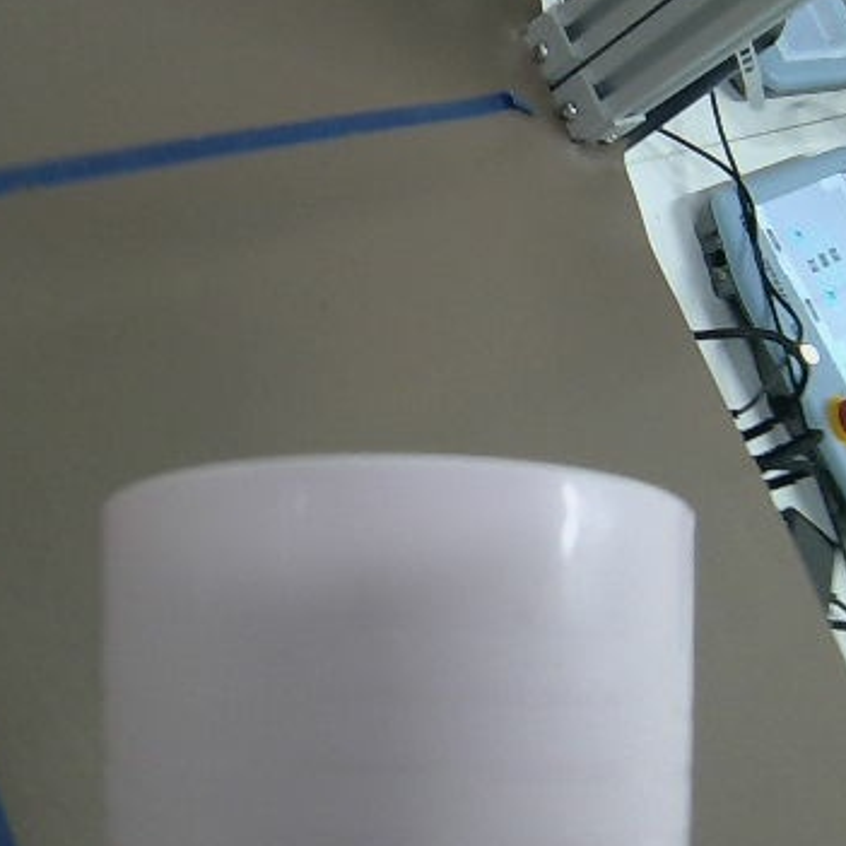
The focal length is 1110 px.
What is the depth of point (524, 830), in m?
0.101
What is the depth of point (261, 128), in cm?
44.8
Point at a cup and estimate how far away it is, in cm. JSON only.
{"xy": [396, 705], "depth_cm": 10.0}
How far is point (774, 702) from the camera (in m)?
0.493
